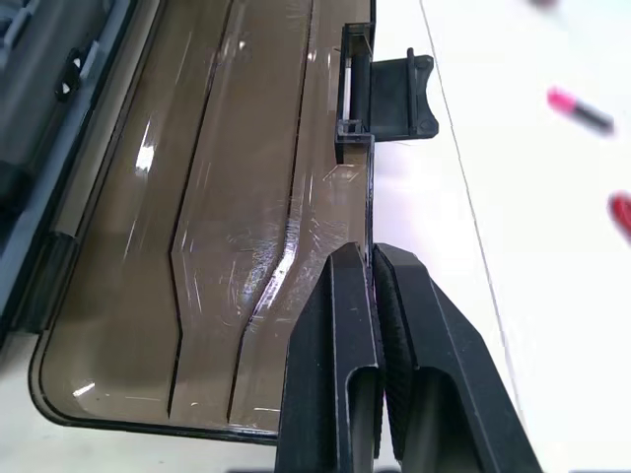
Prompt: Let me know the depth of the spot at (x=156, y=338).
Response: roughly 0.110 m

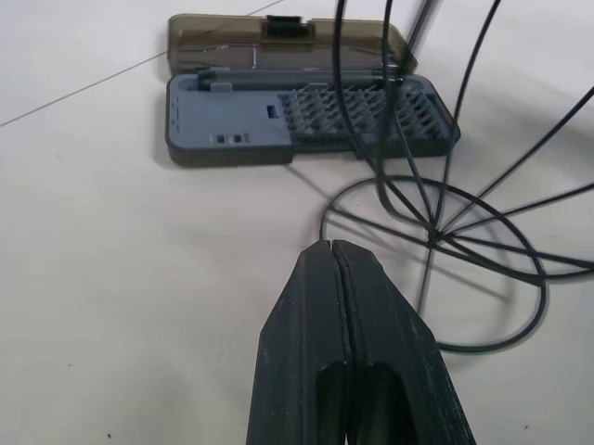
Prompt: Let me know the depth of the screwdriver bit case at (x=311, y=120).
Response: roughly 0.241 m

